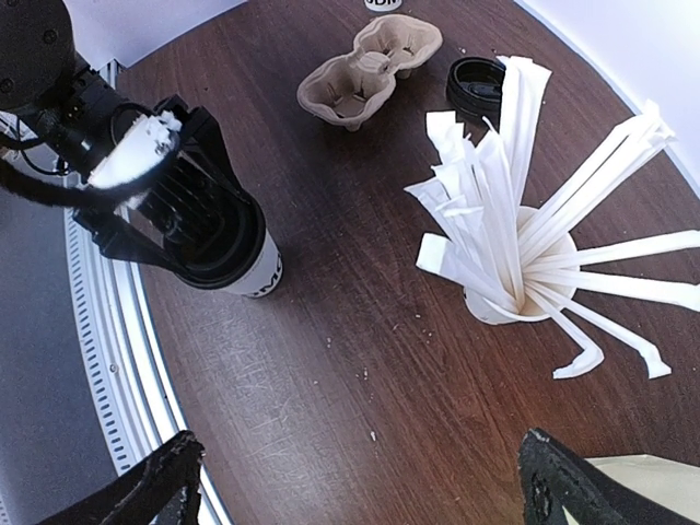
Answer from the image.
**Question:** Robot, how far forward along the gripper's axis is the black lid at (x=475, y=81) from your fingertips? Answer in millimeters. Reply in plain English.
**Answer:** Depth-wise, along the approach, the black lid at (x=475, y=81) lies in front of the fingers by 399 mm.

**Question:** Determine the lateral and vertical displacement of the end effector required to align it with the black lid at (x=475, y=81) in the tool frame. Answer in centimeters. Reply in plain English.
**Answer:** To center the black lid at (x=475, y=81) on the tool axis, the gripper moves 14.5 cm right and 12.6 cm up.

